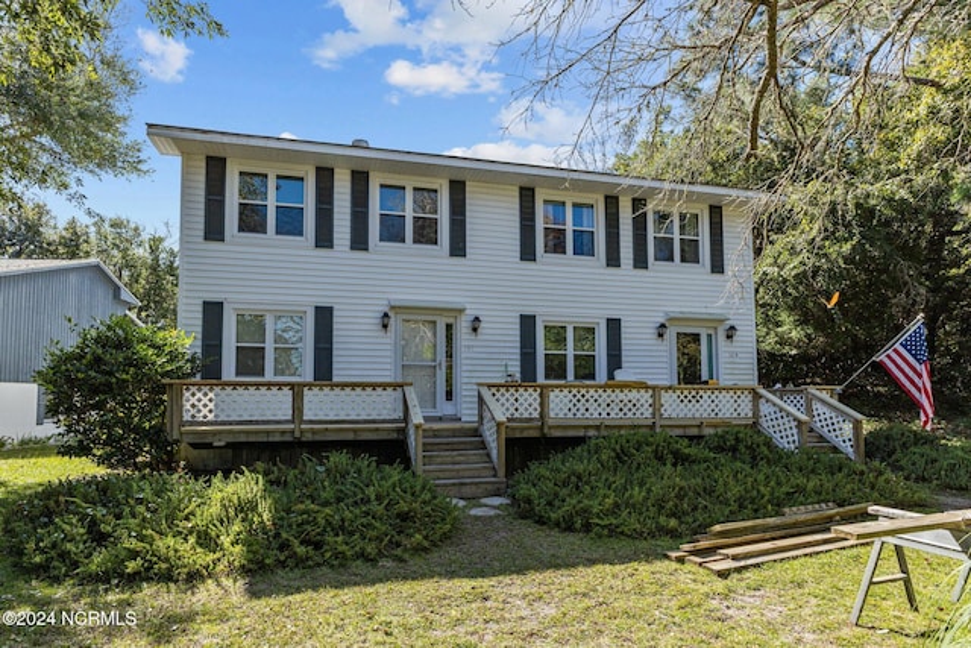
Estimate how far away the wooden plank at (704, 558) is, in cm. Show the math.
Opposite edges: (684, 561), (724, 558)
Physical size ≈ 37.2 cm
Size in pixels = √((724 − 684)² + (561 − 558)²) = 40 px
Focal length ≈ 620 px
Distance from the camera = focal length × physical size / size in pixels = 620 × 37.2 / 40 = 576.6 cm
